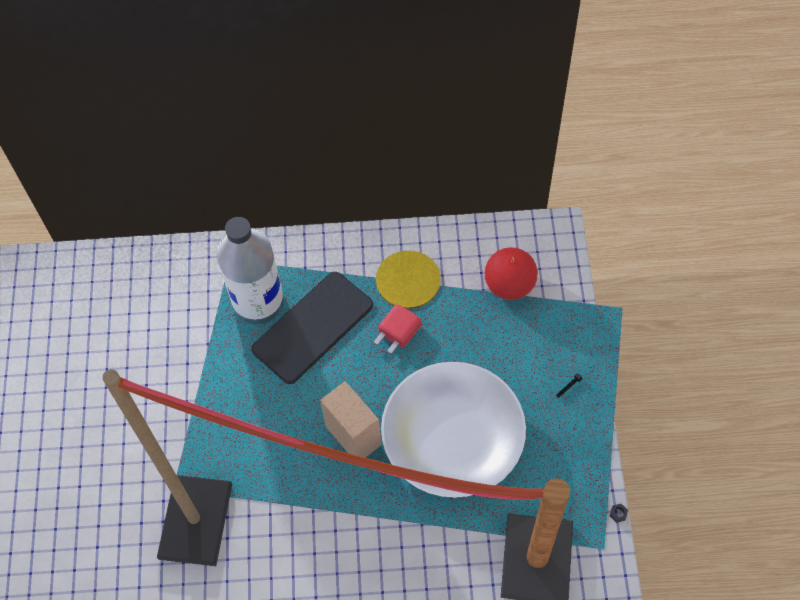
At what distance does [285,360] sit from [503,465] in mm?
313

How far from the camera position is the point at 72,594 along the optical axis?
1426 millimetres

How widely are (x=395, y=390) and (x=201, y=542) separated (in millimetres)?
299

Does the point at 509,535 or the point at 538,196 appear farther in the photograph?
the point at 538,196

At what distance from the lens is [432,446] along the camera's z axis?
1495 mm

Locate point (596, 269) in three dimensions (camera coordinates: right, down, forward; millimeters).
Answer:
(389, -60, 2372)

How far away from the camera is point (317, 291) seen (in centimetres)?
159.4

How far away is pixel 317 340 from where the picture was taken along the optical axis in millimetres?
1561

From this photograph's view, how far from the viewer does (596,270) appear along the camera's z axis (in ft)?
7.780

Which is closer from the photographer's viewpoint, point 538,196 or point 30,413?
point 30,413

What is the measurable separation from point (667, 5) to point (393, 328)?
145.6 centimetres

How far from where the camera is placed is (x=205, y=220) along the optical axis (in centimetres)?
204.1

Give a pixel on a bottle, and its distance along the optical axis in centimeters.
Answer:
(250,272), 146.3 centimeters

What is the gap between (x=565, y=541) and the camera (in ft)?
4.673

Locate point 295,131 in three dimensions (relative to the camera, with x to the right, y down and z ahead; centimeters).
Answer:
(-15.9, -25.7, 183.0)

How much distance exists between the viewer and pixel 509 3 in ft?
5.263

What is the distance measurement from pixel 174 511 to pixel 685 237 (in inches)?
52.21

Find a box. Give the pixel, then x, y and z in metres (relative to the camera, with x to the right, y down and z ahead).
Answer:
(351, 421), at (-0.058, 0.144, 1.423)

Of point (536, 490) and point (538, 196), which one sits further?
point (538, 196)
